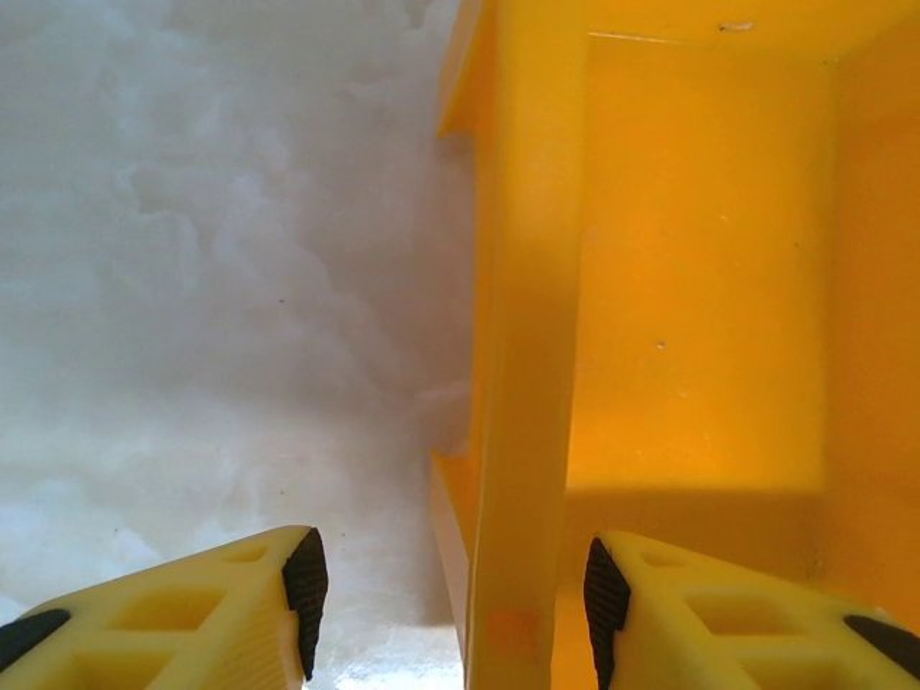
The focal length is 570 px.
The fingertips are 0.050 m off the table.
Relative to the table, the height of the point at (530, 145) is 0.073 m.
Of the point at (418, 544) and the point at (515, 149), the point at (515, 149) is higher.
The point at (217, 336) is 0.000 m above the table.
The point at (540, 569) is 0.069 m above the table.
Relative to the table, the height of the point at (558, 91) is 0.072 m.
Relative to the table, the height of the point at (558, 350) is 0.071 m.
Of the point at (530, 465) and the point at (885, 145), the point at (885, 145) is lower.
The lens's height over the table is 0.142 m.
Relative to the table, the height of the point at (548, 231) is 0.073 m.
